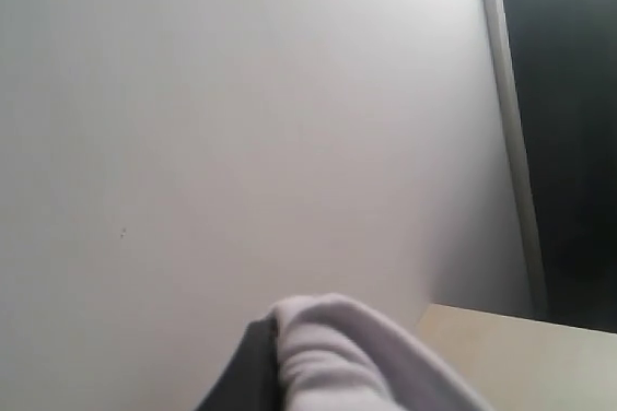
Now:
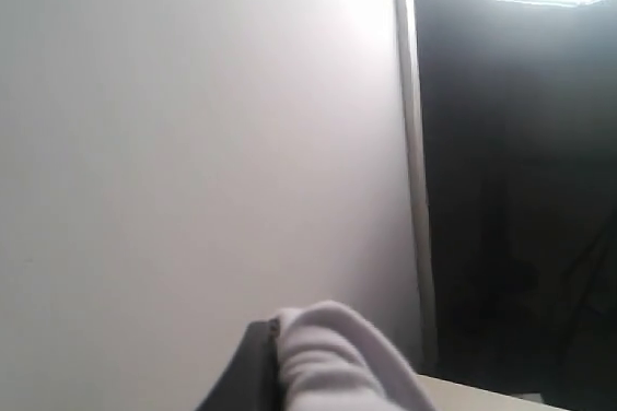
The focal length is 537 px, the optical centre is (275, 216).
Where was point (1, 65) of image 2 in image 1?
[70, 39]
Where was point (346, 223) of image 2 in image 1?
[435, 167]
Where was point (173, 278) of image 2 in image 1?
[263, 241]
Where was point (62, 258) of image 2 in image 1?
[154, 230]
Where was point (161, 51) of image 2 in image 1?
[225, 5]
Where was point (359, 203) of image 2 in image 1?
[448, 145]
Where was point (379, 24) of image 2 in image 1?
out of view
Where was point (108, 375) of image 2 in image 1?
[212, 342]
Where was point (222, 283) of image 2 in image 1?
[313, 242]
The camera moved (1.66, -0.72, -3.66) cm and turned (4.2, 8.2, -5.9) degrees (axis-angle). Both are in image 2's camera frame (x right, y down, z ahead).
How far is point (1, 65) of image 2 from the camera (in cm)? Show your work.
In image 1: (70, 39)
Lens distortion: small
Without the rotation = (70, 39) rotated by (-4.2, -8.2, 5.9) degrees = (1, 47)
Disparity in y = 47 - 65 = -18 px
Pixels from centre = 47 - 216 = -169 px
Depth = (focal length * move down - pixels from centre * move ahead) / disparity = (537 * (-0.72) - (-169) * (-3.66)) / (-18) = (-386.64 - 618.54) / (-18) = -1005.18 / (-18) = 55.8 cm
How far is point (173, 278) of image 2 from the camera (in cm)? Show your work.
In image 1: (263, 241)
Lens distortion: small
Without the rotation = (263, 241) rotated by (-4.2, -8.2, 5.9) degrees = (180, 276)
Disparity in x = 180 - 173 = 7 px, too small to triangulate
Depth by eye ≈ 77.5 cm
